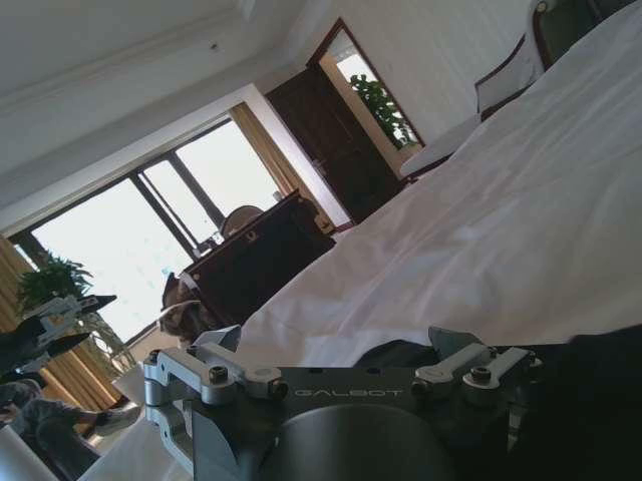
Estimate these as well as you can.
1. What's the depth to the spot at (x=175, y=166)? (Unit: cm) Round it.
488
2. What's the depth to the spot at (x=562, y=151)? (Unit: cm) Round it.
44
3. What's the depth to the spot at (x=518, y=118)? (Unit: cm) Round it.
75
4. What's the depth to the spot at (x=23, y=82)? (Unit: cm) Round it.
280
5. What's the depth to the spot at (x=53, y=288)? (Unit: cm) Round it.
328
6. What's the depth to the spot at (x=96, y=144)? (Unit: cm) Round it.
384
